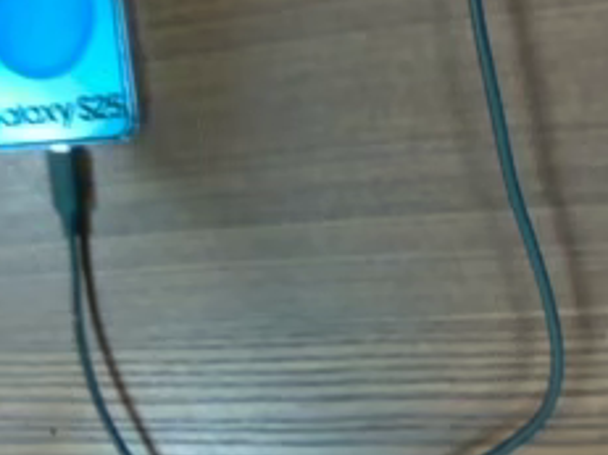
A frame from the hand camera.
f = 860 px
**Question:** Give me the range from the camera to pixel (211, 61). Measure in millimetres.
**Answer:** 303 mm.

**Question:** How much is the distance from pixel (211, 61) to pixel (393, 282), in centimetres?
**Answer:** 10.2 cm.

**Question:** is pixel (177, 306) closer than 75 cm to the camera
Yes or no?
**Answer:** Yes.

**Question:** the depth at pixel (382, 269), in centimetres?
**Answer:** 30.4 cm.

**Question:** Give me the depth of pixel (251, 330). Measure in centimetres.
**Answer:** 32.4 cm.

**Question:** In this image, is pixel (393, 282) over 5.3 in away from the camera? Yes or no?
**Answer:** Yes.

